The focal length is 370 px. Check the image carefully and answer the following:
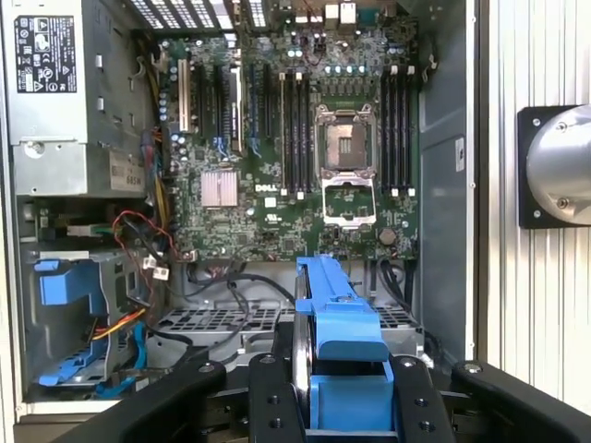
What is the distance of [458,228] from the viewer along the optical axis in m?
0.34

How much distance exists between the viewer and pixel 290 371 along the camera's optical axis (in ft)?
0.35

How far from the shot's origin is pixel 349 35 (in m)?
0.46

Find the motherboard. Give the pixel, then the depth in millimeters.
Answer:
(305, 138), 464 millimeters

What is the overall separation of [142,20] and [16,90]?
0.17 metres

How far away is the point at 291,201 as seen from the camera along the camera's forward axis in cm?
46.6

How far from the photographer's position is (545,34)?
48.6 centimetres

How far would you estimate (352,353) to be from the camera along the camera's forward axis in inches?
3.84

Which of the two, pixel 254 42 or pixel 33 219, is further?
pixel 254 42

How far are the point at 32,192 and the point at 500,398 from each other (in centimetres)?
37.0

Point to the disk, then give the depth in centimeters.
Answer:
(337,318), 10.4 centimeters

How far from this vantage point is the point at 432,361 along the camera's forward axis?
0.38m

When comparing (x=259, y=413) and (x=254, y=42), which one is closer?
(x=259, y=413)

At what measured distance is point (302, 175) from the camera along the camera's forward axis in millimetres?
466

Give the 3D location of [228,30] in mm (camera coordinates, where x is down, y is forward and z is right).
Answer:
(-246, 455, -84)

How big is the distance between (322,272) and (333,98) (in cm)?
35.4

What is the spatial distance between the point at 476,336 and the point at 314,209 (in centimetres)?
23.6

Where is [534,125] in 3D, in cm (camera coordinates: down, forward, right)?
(-13.5, 48.6, 32.1)

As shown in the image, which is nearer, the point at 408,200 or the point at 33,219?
the point at 33,219
